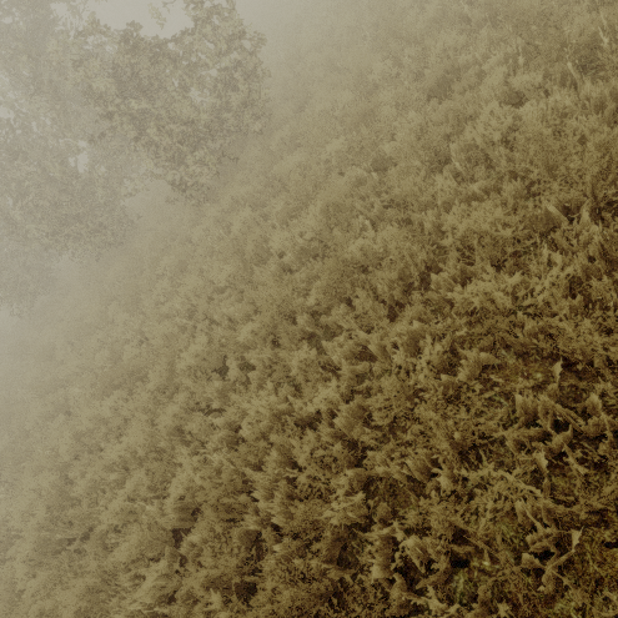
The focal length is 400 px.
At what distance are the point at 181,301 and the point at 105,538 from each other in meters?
3.95

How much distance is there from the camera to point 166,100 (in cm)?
887

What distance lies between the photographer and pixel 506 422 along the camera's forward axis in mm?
3325

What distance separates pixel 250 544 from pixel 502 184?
196 inches

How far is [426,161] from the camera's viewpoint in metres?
5.66

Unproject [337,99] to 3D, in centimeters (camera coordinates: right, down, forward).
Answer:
(58, -420, 821)

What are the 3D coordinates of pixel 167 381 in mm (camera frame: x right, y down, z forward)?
(-2359, 1226, 6658)

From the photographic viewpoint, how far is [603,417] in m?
2.66

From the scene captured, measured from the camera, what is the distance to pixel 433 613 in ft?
8.70

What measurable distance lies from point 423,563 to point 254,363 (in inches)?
125

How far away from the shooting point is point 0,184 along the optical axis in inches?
449

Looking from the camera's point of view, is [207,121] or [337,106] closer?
[337,106]

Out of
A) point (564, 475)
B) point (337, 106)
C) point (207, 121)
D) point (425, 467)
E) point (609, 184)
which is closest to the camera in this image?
point (564, 475)

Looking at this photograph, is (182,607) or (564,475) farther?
(182,607)

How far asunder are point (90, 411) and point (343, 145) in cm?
656

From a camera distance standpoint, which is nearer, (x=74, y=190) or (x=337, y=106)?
(x=337, y=106)

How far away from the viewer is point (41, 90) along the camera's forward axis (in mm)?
10351

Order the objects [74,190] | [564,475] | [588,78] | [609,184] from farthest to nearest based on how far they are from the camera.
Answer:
[74,190]
[588,78]
[609,184]
[564,475]

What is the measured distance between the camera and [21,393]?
11287 millimetres

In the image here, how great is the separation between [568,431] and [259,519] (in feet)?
9.89

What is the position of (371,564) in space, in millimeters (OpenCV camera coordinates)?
(540, 2219, 3362)

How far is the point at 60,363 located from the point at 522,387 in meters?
11.6

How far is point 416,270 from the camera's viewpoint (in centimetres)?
470
